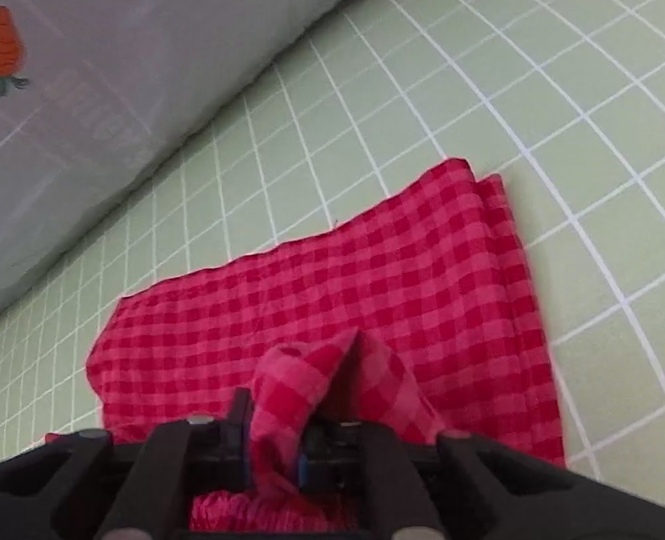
Estimate depth: the sheet @ x=599, y=81. (Unit: inches) Use a full sentence.
=> The sheet @ x=599, y=81 appears at a camera distance of 8.9 inches.
is the surface at x=351, y=16 closer than 9 inches to the camera
=> no
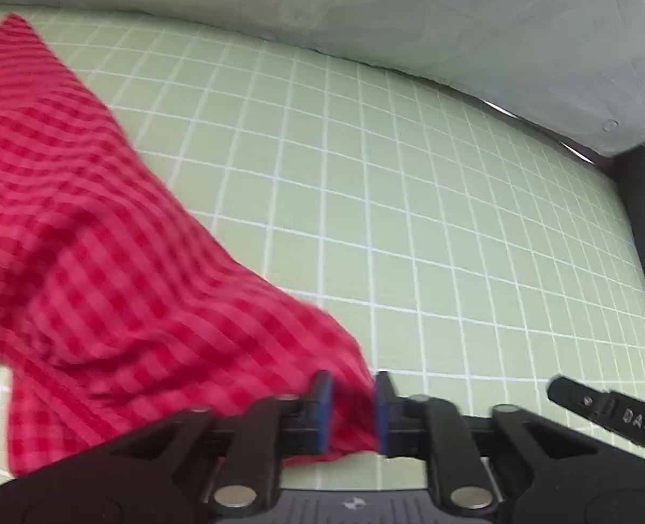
Estimate depth: the surface at x=512, y=55. (Unit: inches) Use a full sentence.
=> The surface at x=512, y=55 appears at a camera distance of 15.9 inches.
is the carrot-print quilt @ x=461, y=2 closer than 20 inches to the camera
=> yes
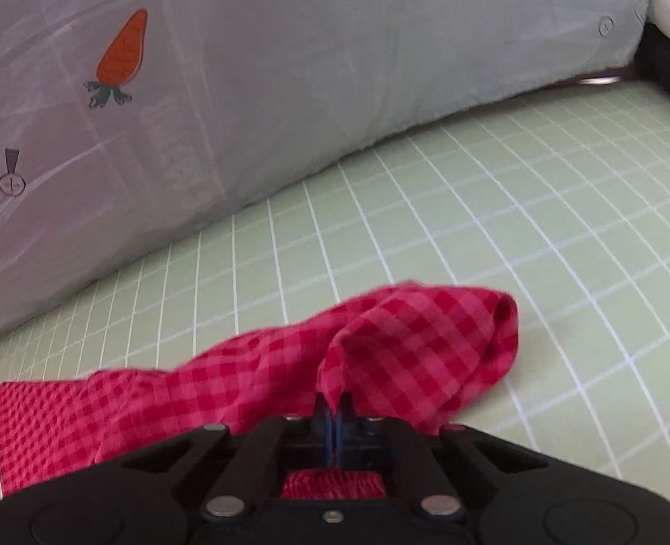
Estimate depth: the surface at x=119, y=361. (Unit: inches) Use a full sentence.
=> The surface at x=119, y=361 appears at a camera distance of 11.1 inches.
is the green grid mat @ x=550, y=263 closer than 3.8 inches to the camera
=> no
